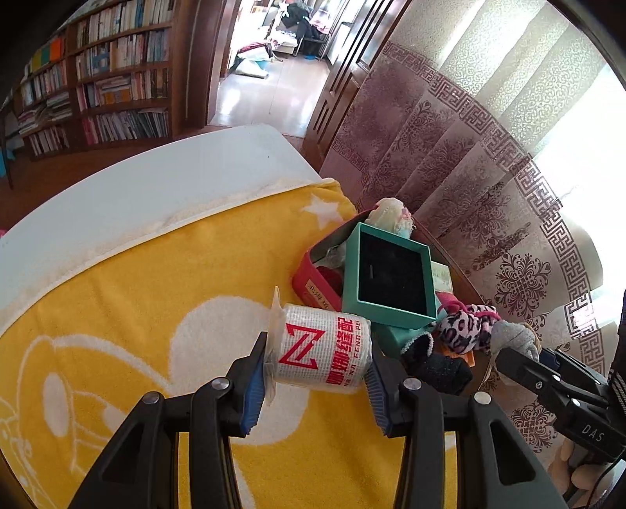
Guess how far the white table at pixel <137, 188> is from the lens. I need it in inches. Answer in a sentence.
The white table at pixel <137, 188> lies at roughly 10.8 in from the camera.
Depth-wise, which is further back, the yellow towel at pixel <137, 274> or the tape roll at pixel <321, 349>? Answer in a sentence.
Of the yellow towel at pixel <137, 274> and the tape roll at pixel <321, 349>, the one farther from the camera is the yellow towel.
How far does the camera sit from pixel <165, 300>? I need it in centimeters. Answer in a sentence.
Pixel <165, 300> lies at roughly 21.8 cm from the camera.
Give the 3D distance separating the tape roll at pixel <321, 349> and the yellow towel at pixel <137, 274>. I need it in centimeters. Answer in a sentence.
As the crow flies, the tape roll at pixel <321, 349> to the yellow towel at pixel <137, 274> is 24.0 cm.
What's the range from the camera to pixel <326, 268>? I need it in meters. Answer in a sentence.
The z-distance from the camera to pixel <326, 268> is 0.244 m.
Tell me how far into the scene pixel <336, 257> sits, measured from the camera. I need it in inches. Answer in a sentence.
The distance between the lens and pixel <336, 257> is 10.1 in.
